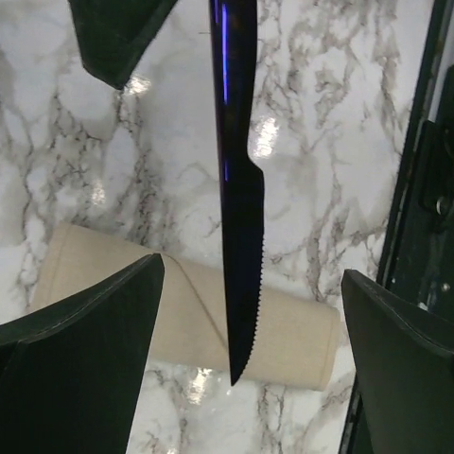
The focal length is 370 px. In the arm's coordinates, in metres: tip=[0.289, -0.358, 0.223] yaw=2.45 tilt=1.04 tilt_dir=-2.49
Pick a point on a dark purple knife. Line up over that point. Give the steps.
Dark purple knife: at (233, 16)
Where the gripper would land: (233, 277)
Gap right in the picture: about -0.015 m
Gap up in the picture: about 0.092 m
Picture right, in the arm's axes = (cos(yaw), sin(yaw)) = (cos(2.45), sin(2.45)) = (-0.770, 0.638)
Picture up, in the arm's axes = (-sin(yaw), cos(yaw)) = (-0.638, -0.770)
Move = gap right * picture right + gap up * picture up = -0.015 * (-0.770, 0.638) + 0.092 * (-0.638, -0.770) = (-0.047, -0.080) m
Target = tip + move = (0.289, -0.358) + (-0.047, -0.080) = (0.242, -0.438) m
Length of the move = sqrt((-0.047)^2 + (-0.080)^2) = 0.093 m
Already lined up (within 0.02 m)? 0.093 >= 0.02, so no
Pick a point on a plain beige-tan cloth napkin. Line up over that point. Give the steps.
Plain beige-tan cloth napkin: at (297, 330)
Where the gripper would land: (233, 277)
Gap right in the picture: about 0.110 m
Gap up in the picture: about -0.049 m
Picture right, in the arm's axes = (cos(yaw), sin(yaw)) = (cos(2.45), sin(2.45)) = (-0.770, 0.638)
Picture up, in the arm's axes = (-sin(yaw), cos(yaw)) = (-0.638, -0.770)
Move = gap right * picture right + gap up * picture up = 0.110 * (-0.770, 0.638) + (-0.049) * (-0.638, -0.770) = (-0.053, 0.108) m
Target = tip + move = (0.289, -0.358) + (-0.053, 0.108) = (0.236, -0.250) m
Length of the move = sqrt((-0.053)^2 + 0.108^2) = 0.120 m
Already lined up (within 0.02 m)? 0.120 >= 0.02, so no
